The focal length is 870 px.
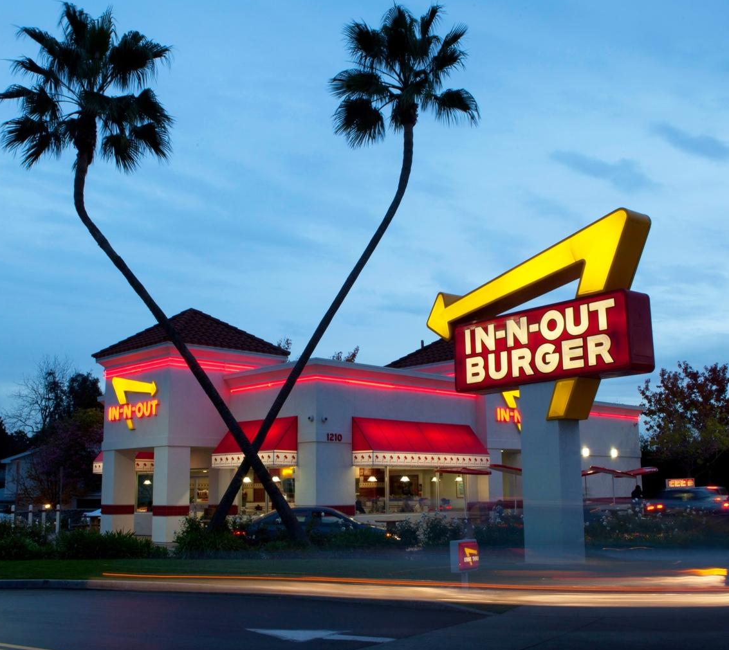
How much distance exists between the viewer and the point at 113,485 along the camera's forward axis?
33624 mm

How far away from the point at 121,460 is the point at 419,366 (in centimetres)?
1323

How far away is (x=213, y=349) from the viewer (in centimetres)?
3221

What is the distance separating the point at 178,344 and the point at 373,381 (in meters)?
9.18

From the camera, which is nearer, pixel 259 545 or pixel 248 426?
pixel 259 545

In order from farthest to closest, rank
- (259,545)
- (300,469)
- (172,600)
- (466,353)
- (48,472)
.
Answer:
(48,472) > (300,469) > (259,545) > (466,353) > (172,600)

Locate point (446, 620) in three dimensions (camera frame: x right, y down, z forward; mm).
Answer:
(1113, 3993, 11748)

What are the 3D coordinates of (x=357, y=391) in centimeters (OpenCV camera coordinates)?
(-25, 235, 3083)

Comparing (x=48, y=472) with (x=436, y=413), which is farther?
(x=48, y=472)

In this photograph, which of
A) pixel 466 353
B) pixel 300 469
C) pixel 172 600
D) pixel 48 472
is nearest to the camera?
pixel 172 600

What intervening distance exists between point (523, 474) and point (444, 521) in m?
5.55

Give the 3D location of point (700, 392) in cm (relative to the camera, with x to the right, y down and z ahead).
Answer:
(2142, 431, 5560)

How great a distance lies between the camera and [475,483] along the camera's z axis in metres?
34.6

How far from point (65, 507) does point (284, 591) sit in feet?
140

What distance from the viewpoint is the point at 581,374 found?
54.6 feet

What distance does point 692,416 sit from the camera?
55.5 m

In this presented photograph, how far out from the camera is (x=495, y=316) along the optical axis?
1880 centimetres

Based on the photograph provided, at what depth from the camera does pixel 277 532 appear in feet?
77.0

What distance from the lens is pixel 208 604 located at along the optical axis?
45.0 ft

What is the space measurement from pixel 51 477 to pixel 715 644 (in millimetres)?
47349

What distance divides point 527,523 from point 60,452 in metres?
39.1

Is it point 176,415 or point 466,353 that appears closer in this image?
point 466,353

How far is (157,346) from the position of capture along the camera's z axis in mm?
30837
